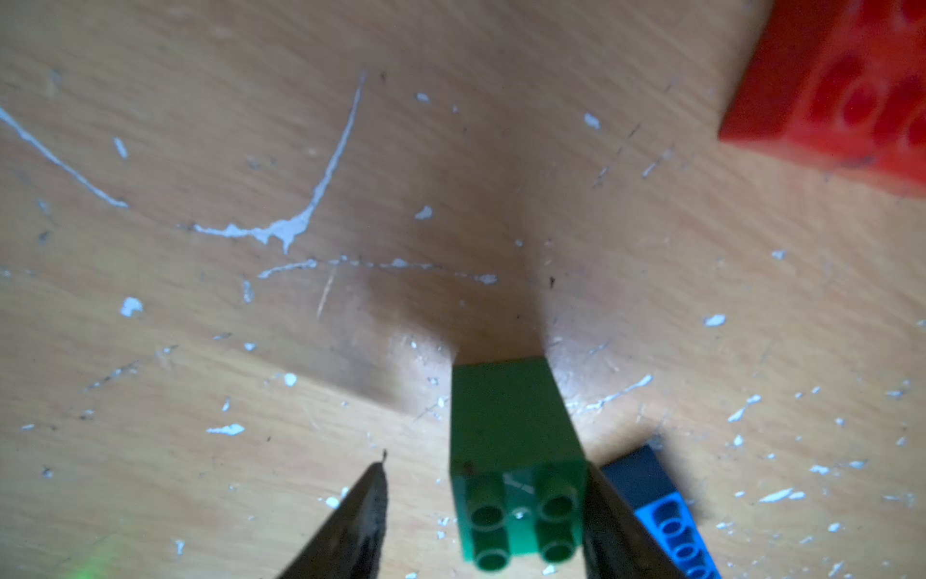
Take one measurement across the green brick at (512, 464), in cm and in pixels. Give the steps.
True size ≈ 3.1 cm
Edge pixels: (450, 471), (584, 456)
Size in the image = √((584 − 450)² + (471 − 456)²) = 135 px
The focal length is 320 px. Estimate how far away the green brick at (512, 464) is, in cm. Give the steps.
Depth = focal length × true size ÷ size in the image = 320 × 3.1 ÷ 135 = 7.3 cm
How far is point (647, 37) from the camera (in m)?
0.075
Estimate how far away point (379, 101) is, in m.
0.077
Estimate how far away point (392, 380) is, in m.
0.108
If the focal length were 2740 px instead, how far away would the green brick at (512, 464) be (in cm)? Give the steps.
Depth = focal length × true size ÷ size in the image = 2740 × 3.1 ÷ 135 = 62.9 cm
